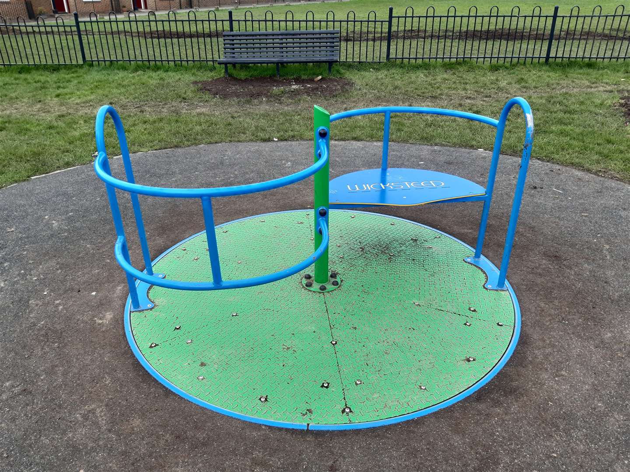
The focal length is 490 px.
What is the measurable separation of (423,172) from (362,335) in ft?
5.01

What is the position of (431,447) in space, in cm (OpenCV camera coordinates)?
(49, 89, 208)

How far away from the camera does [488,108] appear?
6.81 meters

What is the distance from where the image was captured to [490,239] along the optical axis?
378 centimetres

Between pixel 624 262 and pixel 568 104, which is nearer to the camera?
pixel 624 262

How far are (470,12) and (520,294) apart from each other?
17275 mm

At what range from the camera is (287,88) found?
7836 millimetres

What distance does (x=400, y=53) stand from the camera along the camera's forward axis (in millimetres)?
10422

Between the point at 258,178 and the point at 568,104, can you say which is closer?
the point at 258,178

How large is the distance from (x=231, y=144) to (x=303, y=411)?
4071 mm

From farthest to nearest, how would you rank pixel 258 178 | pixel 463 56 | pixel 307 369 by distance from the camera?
1. pixel 463 56
2. pixel 258 178
3. pixel 307 369

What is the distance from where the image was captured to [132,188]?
2.04m

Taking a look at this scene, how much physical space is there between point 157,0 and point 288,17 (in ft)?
35.5

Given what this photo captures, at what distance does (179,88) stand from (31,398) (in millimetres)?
6478

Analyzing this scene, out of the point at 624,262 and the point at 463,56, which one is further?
the point at 463,56

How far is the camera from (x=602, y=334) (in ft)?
8.98

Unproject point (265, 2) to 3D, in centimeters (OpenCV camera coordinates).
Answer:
(-270, -1271, 2688)

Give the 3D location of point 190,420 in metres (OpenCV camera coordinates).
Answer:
(-0.56, 0.83, 2.22)

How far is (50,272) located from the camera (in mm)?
3365

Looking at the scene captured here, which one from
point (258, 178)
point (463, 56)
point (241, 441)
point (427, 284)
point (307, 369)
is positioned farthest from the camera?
point (463, 56)

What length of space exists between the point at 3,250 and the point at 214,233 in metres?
2.39

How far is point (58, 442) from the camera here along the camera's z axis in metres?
2.13

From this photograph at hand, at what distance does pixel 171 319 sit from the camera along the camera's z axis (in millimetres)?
2895
